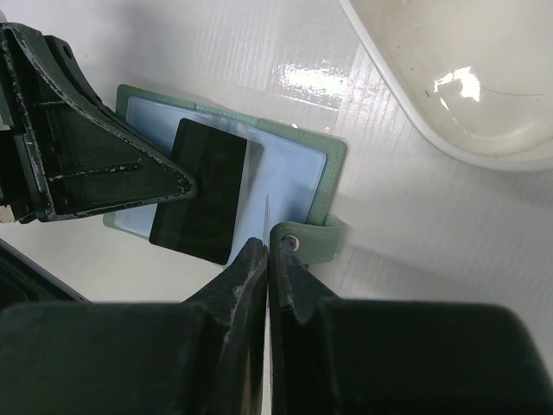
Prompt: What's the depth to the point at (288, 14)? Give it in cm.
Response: 19.2 cm

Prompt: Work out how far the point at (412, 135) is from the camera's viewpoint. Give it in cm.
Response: 17.1 cm

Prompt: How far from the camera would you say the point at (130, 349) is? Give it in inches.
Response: 1.2 in

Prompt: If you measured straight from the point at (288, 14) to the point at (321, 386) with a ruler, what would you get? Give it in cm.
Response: 20.4 cm

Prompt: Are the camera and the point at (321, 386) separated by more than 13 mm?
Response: yes

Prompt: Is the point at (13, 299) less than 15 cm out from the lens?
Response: no

